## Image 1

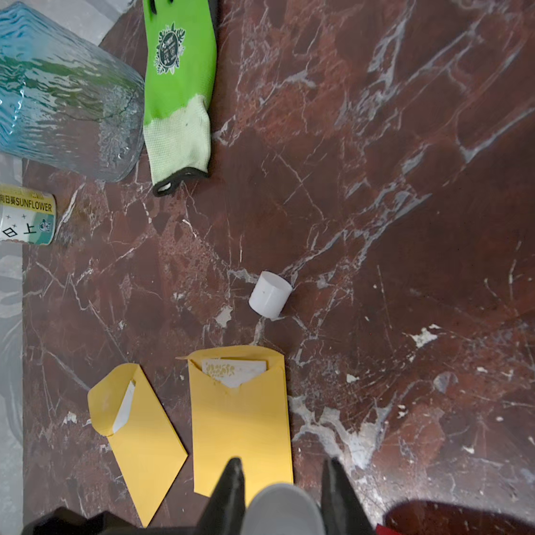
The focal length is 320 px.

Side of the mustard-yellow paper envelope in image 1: left.
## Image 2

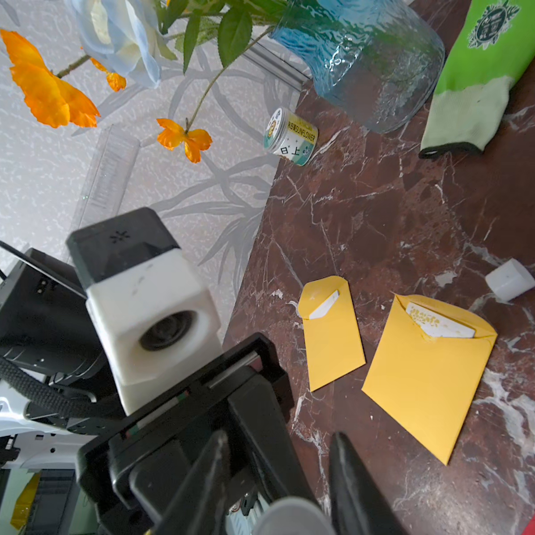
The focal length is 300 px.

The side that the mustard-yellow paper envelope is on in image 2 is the right.
